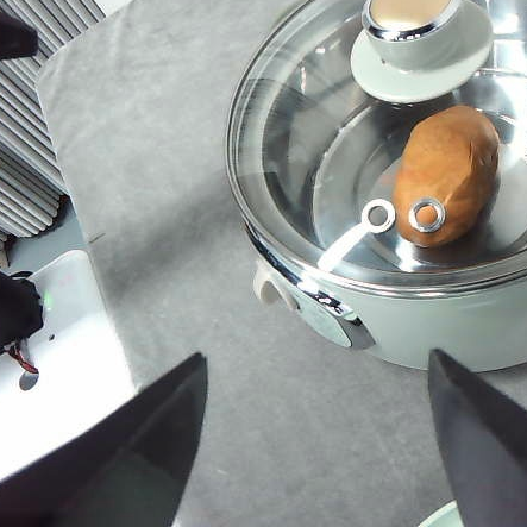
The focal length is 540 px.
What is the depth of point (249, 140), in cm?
32.9
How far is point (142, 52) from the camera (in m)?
0.639
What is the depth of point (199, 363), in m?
0.119
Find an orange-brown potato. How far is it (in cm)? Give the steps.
Pixel: (450, 161)
Endpoints: (429, 246), (464, 106)
Size in pixels = sqrt((464 - 429)**2 + (246 - 106)**2) = 144 px
Actual size ~ 8.9 cm
Depth = focal length * actual size / size in pixels = 540 * 8.9 / 144 = 33.4 cm
